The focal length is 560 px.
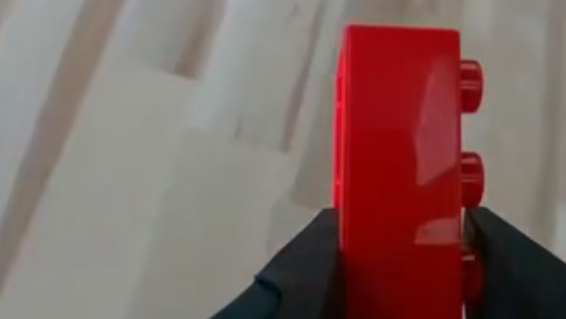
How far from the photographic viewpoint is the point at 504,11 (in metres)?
0.29

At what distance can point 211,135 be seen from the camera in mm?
250

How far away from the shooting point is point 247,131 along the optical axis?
0.25 m

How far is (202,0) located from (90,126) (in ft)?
0.26

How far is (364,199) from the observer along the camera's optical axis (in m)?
0.09

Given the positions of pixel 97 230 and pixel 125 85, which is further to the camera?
pixel 125 85

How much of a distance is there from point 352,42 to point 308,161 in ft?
0.52

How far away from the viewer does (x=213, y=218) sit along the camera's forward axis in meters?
0.24

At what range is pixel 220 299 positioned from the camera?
22.8cm

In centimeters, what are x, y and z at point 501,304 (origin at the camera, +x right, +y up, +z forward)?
(3.1, -2.1, 7.7)

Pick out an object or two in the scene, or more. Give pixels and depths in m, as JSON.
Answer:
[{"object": "smooth underside", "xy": [354, 278], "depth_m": 0.088}]

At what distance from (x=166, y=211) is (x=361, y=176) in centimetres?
16.0

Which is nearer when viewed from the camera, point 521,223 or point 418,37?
point 418,37

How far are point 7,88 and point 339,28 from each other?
0.15m

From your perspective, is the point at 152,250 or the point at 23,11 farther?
the point at 23,11

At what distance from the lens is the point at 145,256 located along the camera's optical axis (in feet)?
0.76

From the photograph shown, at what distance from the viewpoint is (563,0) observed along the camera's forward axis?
11.82 inches

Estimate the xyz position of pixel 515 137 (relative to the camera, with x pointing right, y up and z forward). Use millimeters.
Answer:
(116, 11, 268)
